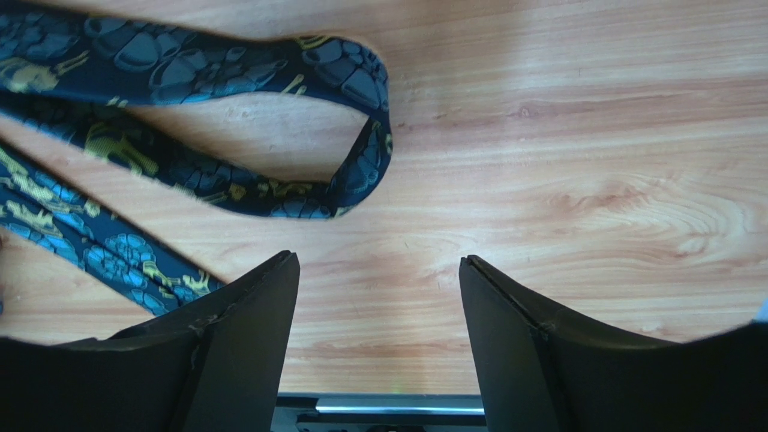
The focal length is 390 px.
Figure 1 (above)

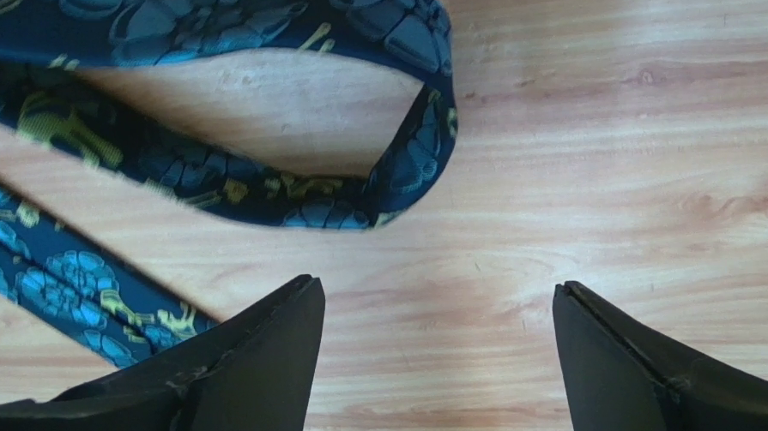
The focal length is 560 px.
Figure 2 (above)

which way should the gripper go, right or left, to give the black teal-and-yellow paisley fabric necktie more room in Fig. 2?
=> Right
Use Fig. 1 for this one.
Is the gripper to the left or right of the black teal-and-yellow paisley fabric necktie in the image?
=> Right
